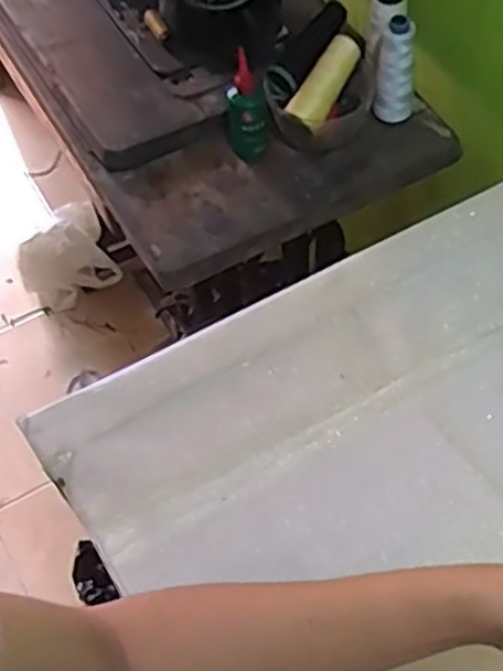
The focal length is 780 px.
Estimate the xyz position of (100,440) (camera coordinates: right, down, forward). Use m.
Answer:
(-0.139, 0.099, 0.732)

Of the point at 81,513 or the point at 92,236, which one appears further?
the point at 92,236

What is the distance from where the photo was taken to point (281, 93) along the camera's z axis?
92.8 cm

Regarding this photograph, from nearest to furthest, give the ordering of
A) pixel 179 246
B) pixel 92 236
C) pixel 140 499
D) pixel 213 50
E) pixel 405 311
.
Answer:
pixel 140 499 → pixel 405 311 → pixel 179 246 → pixel 213 50 → pixel 92 236

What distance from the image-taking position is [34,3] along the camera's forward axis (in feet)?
3.697

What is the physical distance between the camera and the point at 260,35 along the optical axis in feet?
3.442

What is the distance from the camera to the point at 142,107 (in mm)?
944

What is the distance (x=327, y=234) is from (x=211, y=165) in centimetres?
39.3

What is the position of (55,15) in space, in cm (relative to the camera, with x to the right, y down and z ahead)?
(-25.2, -41.1, 113.4)

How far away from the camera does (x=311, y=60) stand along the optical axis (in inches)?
37.29

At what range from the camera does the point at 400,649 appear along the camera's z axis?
0.360 meters

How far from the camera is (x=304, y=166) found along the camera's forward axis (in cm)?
95.0

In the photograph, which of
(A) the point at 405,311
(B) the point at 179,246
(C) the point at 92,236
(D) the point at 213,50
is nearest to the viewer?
(A) the point at 405,311

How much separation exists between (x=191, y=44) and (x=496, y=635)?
85.6 centimetres

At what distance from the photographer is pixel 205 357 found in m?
0.780

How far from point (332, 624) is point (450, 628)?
0.057 metres

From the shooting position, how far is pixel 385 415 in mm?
719

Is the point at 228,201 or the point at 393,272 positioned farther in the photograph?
the point at 228,201

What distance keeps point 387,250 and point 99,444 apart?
0.356 m

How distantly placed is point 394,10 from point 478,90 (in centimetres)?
15.8

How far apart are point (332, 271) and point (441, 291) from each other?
0.114 meters

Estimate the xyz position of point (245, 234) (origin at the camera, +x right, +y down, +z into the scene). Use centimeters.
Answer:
(-0.4, -10.8, 89.4)

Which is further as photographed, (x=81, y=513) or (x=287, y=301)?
(x=287, y=301)
